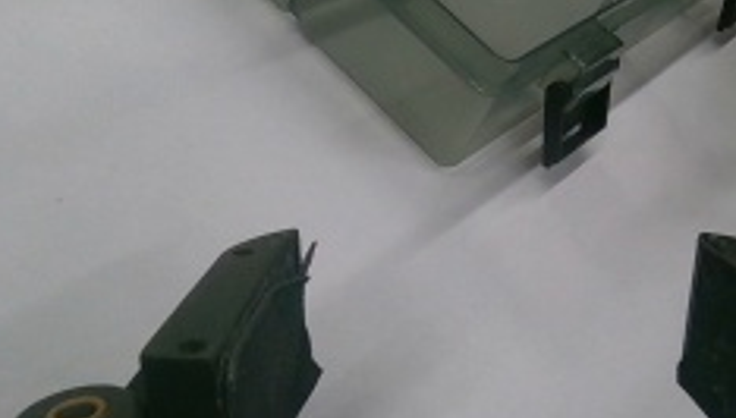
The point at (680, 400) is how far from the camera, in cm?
It's roughly 16.3 cm from the lens.
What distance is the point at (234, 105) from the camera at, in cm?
The point at (234, 105) sits about 18.1 cm away.
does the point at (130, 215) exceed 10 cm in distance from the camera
Yes.
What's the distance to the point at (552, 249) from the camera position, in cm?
It's about 18.1 cm away.
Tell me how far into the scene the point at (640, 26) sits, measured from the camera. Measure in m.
Approximately 0.207 m.
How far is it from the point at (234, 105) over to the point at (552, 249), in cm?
About 9.1 cm.
